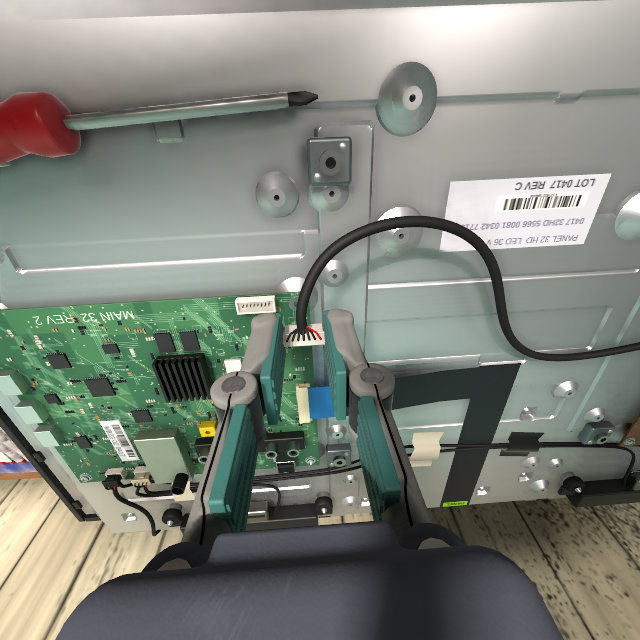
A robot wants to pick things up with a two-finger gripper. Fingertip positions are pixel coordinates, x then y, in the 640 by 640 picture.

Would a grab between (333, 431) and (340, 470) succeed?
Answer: Yes

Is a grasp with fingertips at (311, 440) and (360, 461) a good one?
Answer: No

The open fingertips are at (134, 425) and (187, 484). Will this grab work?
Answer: Yes

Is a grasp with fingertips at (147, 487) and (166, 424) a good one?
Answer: No

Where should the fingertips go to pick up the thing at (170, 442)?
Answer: [[130, 428], [195, 481]]

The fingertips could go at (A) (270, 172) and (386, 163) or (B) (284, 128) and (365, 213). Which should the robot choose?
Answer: A

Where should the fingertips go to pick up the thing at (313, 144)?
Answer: [[283, 177], [373, 173]]

